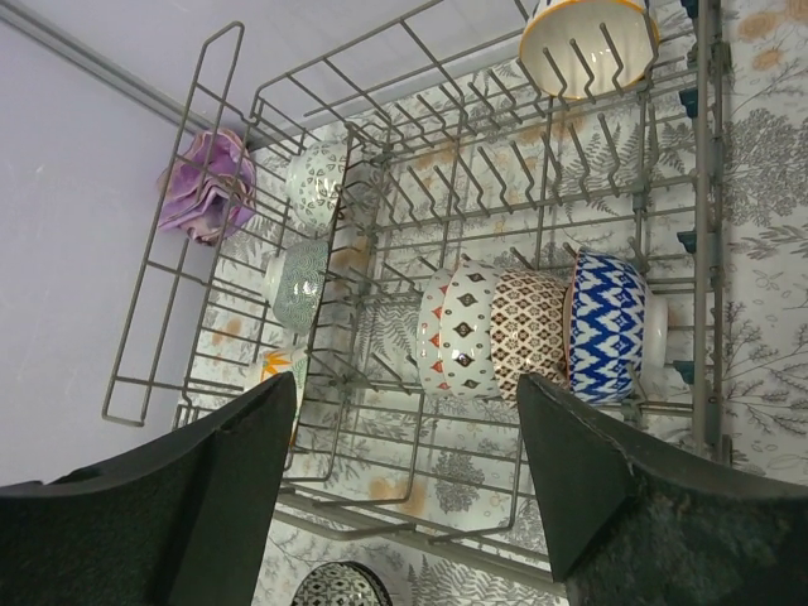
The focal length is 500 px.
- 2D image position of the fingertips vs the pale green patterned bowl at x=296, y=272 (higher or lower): Lower
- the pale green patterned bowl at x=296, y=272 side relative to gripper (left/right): Left
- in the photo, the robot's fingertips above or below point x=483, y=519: Above
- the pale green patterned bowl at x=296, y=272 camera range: 53.9 centimeters
